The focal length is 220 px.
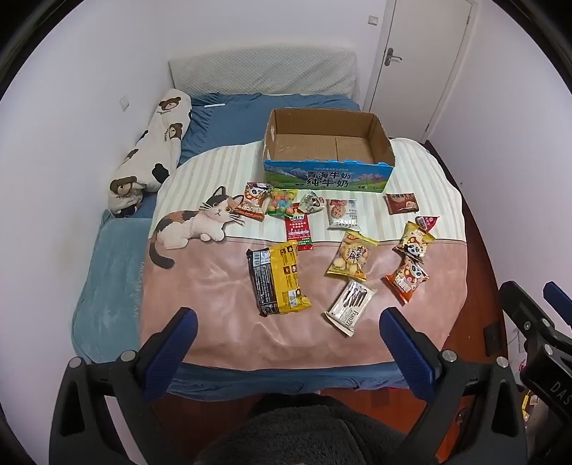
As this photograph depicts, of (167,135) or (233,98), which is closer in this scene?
(167,135)

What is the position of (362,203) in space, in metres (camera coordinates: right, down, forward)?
(0.191, -0.073, 0.526)

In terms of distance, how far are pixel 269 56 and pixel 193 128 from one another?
80.6 cm

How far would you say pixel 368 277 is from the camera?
0.44 m

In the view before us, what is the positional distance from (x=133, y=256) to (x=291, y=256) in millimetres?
663

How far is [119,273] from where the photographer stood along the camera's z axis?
2.199ft

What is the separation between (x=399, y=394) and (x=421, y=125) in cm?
250.8

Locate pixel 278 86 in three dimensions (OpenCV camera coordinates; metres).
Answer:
(-0.066, -1.178, 1.507)

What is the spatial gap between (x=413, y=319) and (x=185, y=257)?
0.52 m

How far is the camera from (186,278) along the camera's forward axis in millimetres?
435

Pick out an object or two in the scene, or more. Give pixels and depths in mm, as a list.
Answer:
- cat-print blanket (221,286): 430 mm
- empty open cardboard box (328,175): 499 mm
- orange panda bag (407,278): 431 mm
- headboard cushion (264,71): 1381 mm
- white Franzzi wafer pack (350,307): 411 mm
- bear-print bolster (153,150): 996 mm

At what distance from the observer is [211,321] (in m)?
0.40

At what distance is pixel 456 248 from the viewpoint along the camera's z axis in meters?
0.44

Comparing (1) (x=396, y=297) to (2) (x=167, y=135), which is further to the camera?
(2) (x=167, y=135)

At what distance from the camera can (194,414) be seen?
34.33 inches

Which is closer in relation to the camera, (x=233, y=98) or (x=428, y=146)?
(x=233, y=98)

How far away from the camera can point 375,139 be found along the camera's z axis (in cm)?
60.8

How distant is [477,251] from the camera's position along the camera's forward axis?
136.2cm
